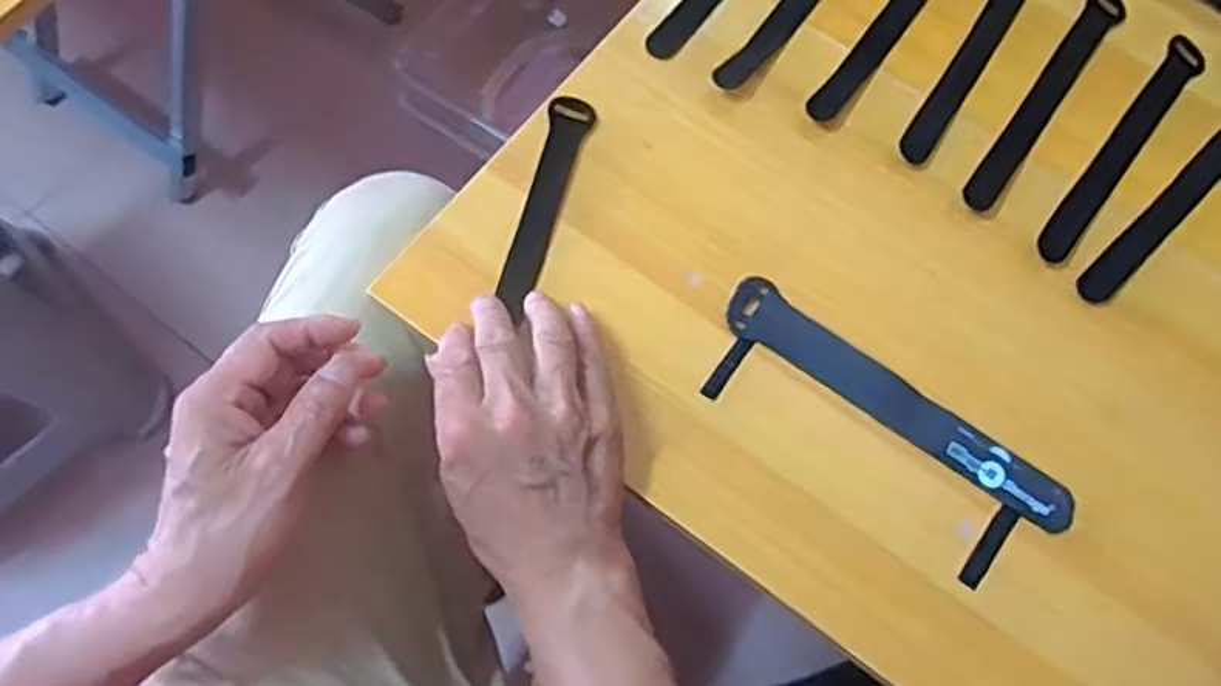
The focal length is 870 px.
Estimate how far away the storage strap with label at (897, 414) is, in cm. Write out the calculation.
Opposite edges: (729, 302), (1061, 533)
Real span ≈ 20.7 cm
Span in pixels = sqrt((1061 - 729)^2 + (533 - 302)^2) = 404 px
Distance from the camera = focal length * real span / span in pixels = 870 * 20.7 / 404 = 44.6 cm
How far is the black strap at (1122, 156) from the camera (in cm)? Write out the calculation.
Opposite edges: (1194, 44), (1046, 261)
Real span ≈ 15.4 cm
Span in pixels = sqrt((1194 - 1046)^2 + (261 - 44)^2) = 263 px
Distance from the camera = focal length * real span / span in pixels = 870 * 15.4 / 263 = 50.9 cm
